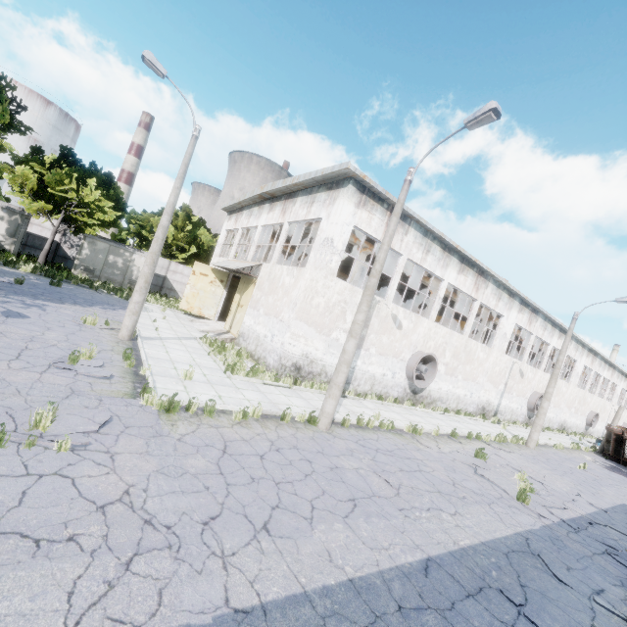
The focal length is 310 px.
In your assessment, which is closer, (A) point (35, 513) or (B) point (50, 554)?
(B) point (50, 554)

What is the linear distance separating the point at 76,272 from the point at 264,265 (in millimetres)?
16799

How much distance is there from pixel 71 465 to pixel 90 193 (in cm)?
2458

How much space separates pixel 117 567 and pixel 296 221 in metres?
16.4

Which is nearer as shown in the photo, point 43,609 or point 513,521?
point 43,609

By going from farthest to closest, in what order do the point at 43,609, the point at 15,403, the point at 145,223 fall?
the point at 145,223
the point at 15,403
the point at 43,609

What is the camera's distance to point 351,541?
5.33 meters

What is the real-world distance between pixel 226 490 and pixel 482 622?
4334mm

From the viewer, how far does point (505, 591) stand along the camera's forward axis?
536cm

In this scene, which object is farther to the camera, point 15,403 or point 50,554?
point 15,403

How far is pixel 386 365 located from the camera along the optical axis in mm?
17781

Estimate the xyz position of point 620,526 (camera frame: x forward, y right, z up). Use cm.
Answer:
(1082, 1060, -735)

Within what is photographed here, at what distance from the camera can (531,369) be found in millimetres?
27938

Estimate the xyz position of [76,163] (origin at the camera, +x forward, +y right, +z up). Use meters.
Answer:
(27.53, -20.78, 13.21)

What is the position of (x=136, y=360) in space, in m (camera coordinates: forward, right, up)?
(10.56, -5.96, -1.57)

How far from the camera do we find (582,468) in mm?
18547

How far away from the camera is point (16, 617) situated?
9.19 feet

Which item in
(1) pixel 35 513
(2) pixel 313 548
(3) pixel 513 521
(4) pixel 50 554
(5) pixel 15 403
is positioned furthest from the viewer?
(3) pixel 513 521

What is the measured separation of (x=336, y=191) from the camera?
588 inches

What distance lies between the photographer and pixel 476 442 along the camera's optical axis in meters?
15.9

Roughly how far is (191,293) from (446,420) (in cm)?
1988

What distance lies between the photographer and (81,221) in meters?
23.9

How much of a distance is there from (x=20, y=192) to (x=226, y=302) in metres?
17.1
